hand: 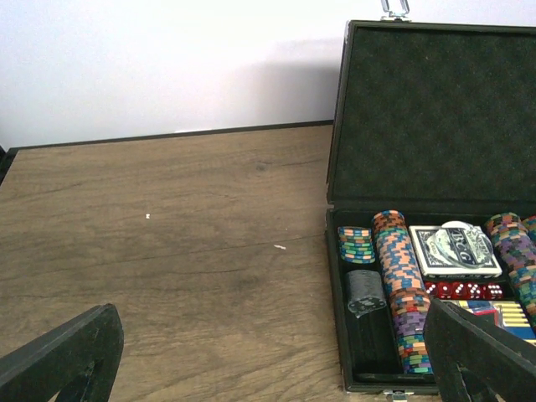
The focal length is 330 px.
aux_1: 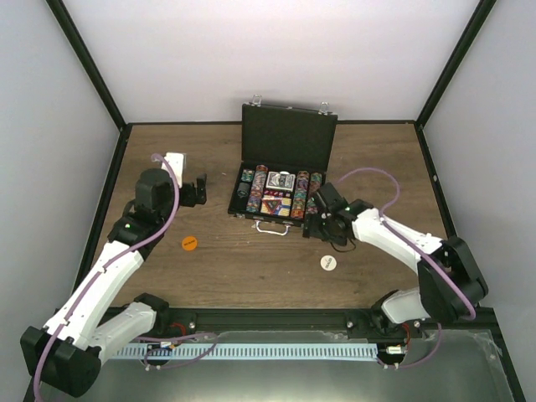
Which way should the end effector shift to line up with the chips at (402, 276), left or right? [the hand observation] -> right
